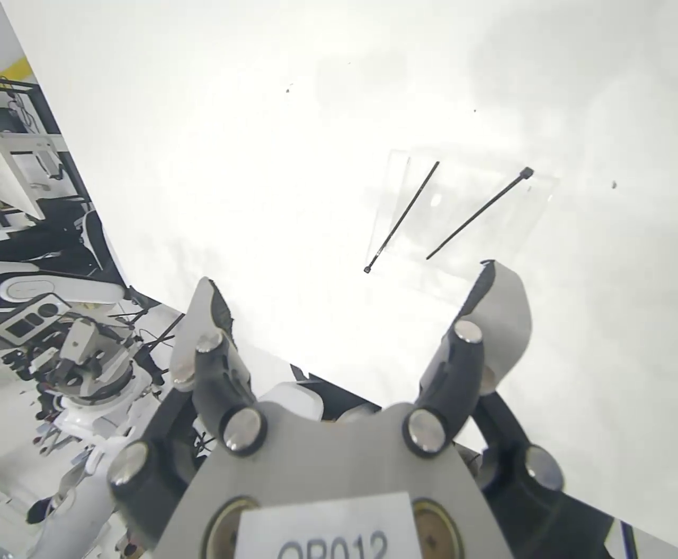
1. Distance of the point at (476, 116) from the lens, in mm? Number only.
157
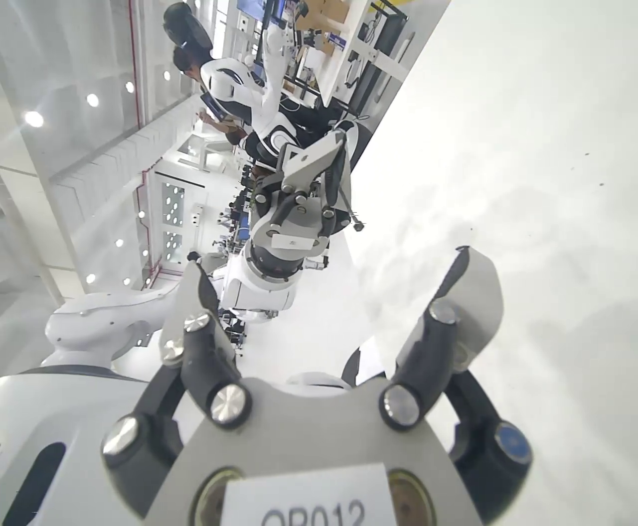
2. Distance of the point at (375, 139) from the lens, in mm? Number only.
470
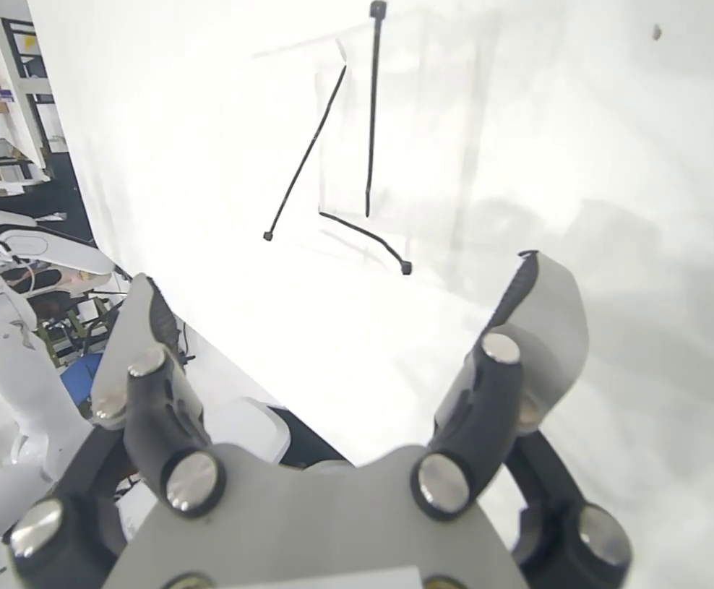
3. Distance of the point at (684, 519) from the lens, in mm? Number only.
137
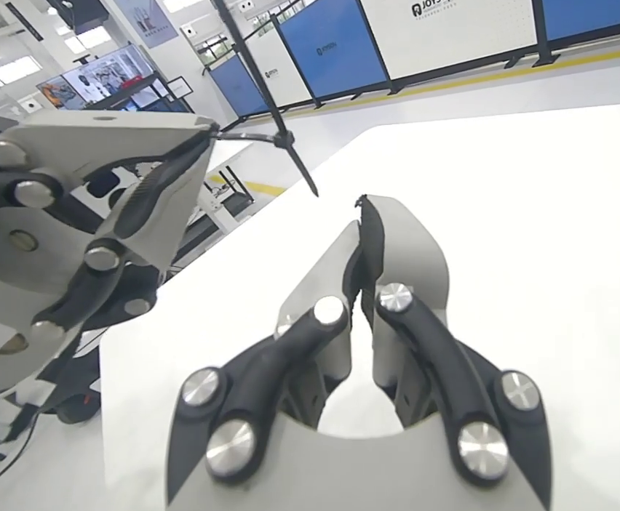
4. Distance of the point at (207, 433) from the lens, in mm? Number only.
74
